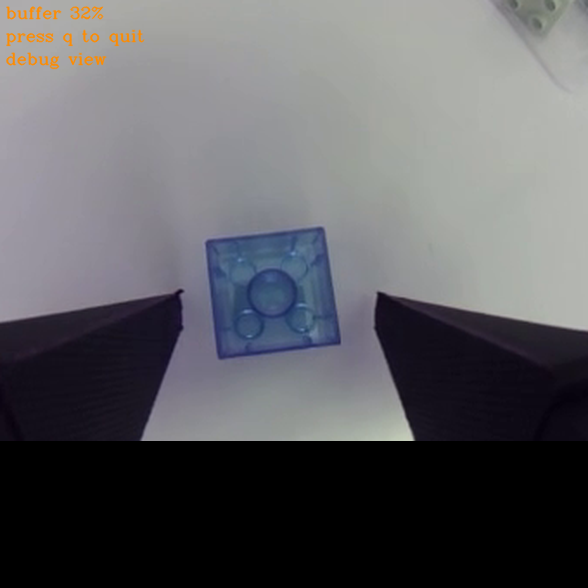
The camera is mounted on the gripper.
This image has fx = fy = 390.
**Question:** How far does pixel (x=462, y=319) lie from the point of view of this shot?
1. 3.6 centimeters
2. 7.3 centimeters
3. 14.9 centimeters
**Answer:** 2

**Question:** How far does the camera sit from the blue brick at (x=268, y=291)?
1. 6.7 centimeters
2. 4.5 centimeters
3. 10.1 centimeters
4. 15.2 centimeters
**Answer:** 3

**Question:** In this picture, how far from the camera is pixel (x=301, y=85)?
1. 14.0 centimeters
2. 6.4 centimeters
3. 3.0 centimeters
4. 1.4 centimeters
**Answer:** 1

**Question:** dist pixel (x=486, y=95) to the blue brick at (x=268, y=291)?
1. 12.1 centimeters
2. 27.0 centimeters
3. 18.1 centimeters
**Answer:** 1

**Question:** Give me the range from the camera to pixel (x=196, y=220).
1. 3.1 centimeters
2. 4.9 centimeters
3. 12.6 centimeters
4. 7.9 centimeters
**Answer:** 3

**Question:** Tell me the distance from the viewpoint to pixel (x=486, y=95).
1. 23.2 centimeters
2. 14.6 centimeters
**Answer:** 2

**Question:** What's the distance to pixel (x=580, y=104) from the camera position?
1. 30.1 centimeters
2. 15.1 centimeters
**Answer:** 2

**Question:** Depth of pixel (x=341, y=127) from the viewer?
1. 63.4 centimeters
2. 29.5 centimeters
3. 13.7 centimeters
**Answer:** 3

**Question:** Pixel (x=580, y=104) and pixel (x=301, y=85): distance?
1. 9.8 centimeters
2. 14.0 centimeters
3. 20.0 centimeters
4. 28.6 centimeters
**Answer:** 2

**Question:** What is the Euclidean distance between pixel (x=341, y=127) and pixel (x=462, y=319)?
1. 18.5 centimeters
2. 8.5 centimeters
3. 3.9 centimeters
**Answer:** 2

